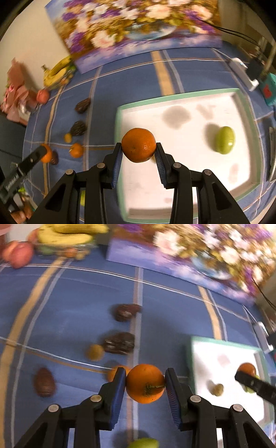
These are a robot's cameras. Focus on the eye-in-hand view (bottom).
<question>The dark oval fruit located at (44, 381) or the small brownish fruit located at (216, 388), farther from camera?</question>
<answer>The small brownish fruit</answer>
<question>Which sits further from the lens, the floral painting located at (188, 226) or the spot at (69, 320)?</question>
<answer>The floral painting located at (188, 226)</answer>
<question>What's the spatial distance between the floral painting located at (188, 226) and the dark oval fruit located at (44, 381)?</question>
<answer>~45.6 cm</answer>
